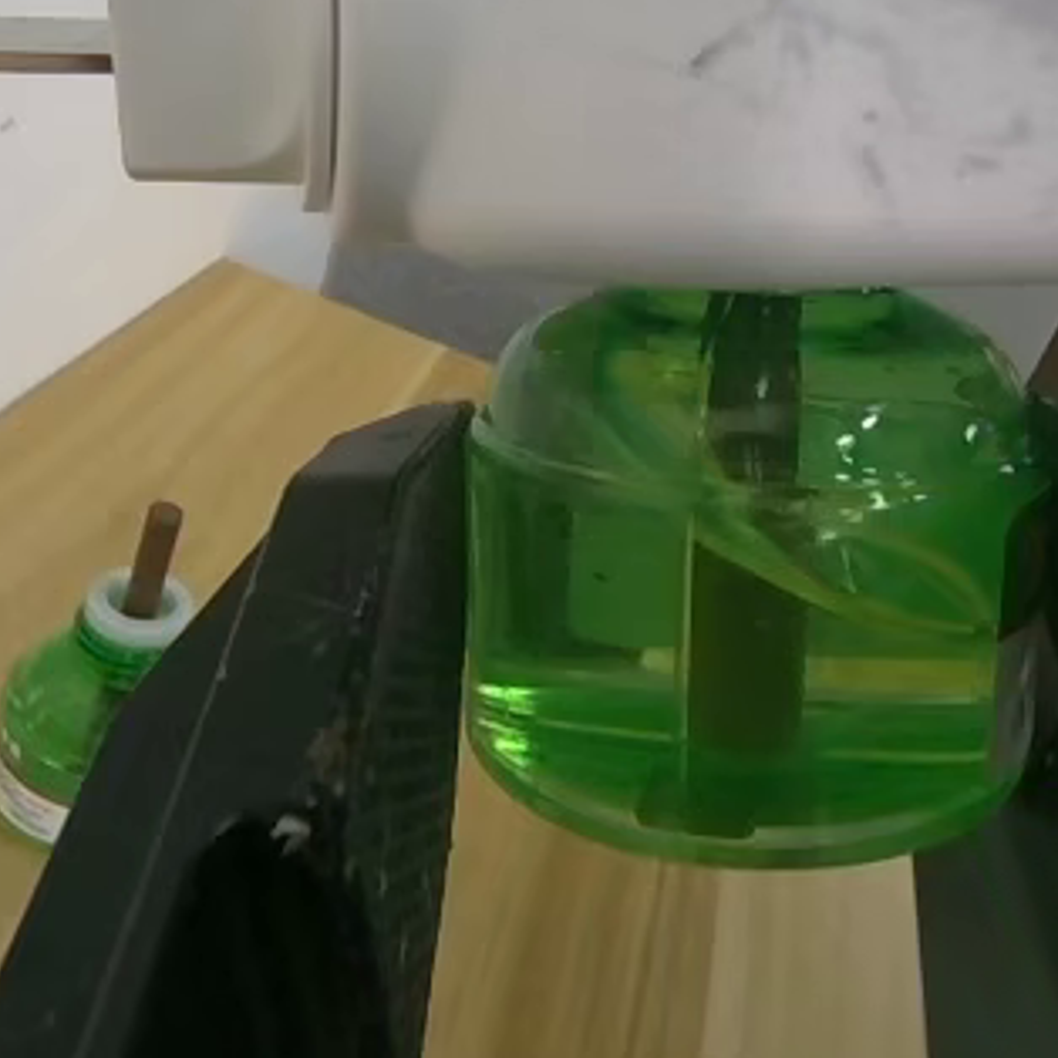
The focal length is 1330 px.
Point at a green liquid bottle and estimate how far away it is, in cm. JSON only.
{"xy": [756, 510], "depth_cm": 8.2}
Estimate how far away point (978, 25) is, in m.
0.069
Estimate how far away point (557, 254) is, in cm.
7.4
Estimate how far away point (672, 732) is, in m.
0.086
